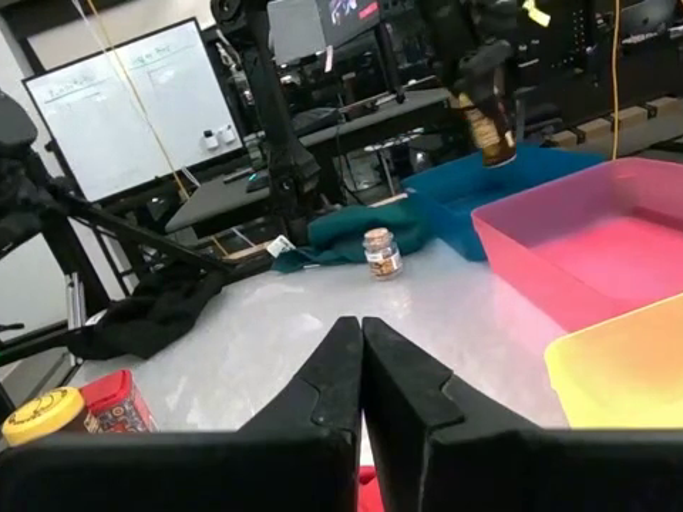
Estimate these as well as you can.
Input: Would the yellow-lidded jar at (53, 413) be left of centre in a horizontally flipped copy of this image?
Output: No
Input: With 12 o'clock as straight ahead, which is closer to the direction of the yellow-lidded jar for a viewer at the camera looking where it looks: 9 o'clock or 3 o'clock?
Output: 9 o'clock
